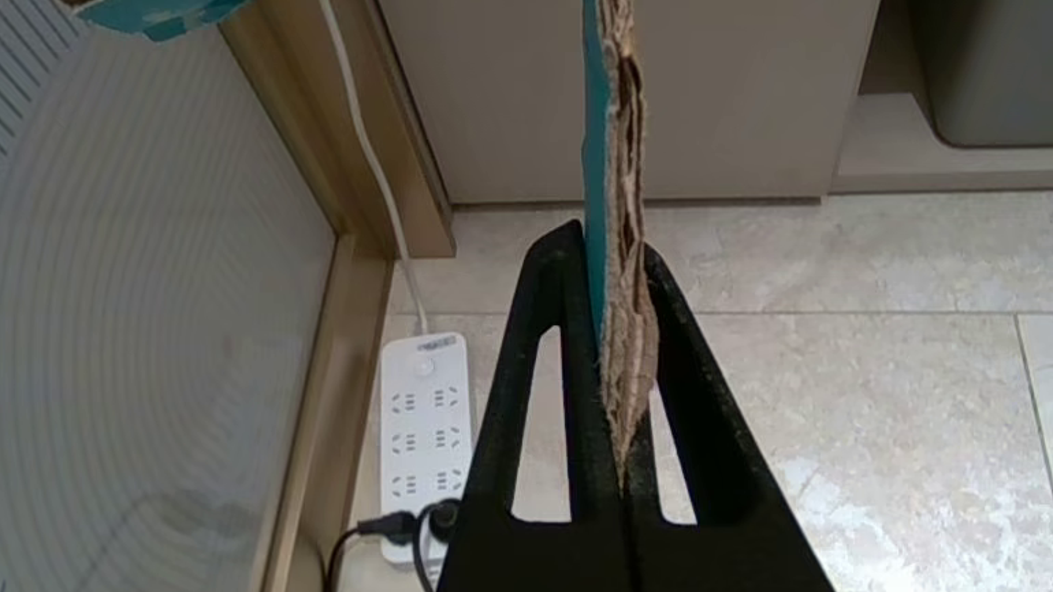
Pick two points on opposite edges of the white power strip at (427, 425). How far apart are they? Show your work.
Actual size: about 16.8 cm
Opposite edges: (427, 335), (427, 503)
Size in the image = 503 - 335 = 168 px
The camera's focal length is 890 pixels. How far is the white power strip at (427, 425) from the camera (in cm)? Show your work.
Depth = focal length * actual size / size in the image = 890 * 16.8 / 168 = 89.0 cm
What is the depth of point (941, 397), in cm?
81.2
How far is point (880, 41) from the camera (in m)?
0.97
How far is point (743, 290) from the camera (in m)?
0.90
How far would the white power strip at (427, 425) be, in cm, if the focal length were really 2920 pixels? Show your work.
Depth = focal length * actual size / size in the image = 2920 * 16.8 / 168 = 292.0 cm
